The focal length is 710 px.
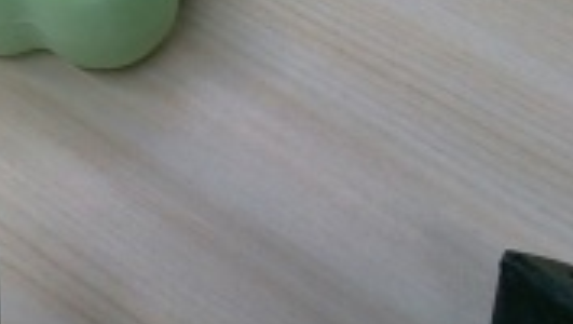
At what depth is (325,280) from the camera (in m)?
0.135

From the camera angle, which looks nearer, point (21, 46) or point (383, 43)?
point (21, 46)

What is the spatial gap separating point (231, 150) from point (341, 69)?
0.097 ft

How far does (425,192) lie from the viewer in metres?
0.144

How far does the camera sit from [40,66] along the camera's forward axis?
14.6 cm

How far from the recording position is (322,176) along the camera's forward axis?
143 mm

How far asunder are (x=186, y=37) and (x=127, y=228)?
44 mm

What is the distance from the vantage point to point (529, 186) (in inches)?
5.80

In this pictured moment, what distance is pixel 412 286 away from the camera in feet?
0.448

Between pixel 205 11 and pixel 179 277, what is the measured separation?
0.194 ft

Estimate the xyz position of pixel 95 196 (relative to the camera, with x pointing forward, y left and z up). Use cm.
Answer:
(13.7, 3.8, -0.7)

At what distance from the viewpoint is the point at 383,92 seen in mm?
152

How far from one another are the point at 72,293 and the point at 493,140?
8.9 cm

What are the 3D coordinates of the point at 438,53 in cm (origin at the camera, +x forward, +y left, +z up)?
(15.7, -3.1, 2.2)

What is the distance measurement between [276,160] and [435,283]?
3.9 centimetres

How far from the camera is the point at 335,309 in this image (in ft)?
0.437

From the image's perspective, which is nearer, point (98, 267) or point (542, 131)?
point (98, 267)

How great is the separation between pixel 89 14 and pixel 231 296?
57mm

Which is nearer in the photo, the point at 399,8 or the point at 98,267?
the point at 98,267

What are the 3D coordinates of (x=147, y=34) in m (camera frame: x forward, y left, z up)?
(0.131, 0.026, 0.024)

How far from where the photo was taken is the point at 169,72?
5.86 inches
